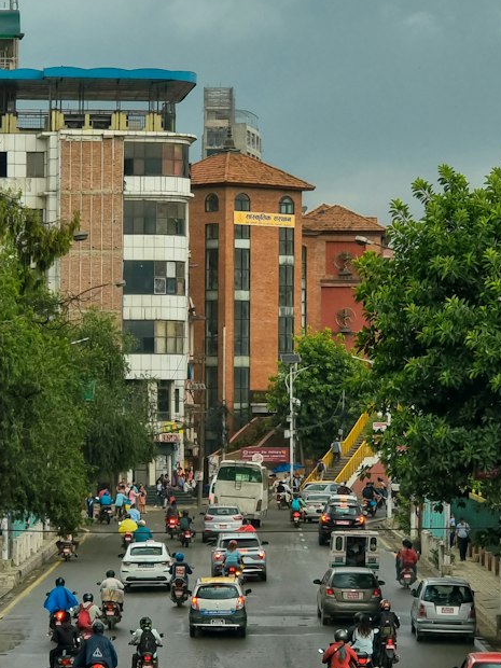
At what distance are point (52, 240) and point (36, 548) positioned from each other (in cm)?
1162

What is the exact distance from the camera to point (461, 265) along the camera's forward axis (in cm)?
4736

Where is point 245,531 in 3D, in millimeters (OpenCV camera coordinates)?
(-179, 6598, 64920)

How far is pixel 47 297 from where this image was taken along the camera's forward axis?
6647cm

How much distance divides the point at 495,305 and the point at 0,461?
12921 millimetres

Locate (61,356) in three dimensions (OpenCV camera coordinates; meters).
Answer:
(-5.36, 0.63, 55.37)

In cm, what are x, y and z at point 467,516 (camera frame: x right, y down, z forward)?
(819, 690, 7343)

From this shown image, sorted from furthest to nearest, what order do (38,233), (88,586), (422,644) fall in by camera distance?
(38,233) → (88,586) → (422,644)

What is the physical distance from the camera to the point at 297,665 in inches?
1564

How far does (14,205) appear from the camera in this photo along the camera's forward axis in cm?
6578

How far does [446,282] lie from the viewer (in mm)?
48180

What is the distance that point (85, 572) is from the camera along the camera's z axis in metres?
63.1

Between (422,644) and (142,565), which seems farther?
(142,565)

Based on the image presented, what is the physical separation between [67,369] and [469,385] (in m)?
13.1

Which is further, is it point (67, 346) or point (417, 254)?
point (67, 346)

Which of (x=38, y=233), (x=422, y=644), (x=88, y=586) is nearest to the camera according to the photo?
(x=422, y=644)

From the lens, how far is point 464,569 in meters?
68.8

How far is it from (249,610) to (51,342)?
30.0 ft

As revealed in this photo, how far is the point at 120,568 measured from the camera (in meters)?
63.7

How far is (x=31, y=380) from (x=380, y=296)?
37.4 ft

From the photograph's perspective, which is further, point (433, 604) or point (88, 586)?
point (88, 586)

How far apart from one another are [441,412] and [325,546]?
29.7 m

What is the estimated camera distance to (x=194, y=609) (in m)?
45.3
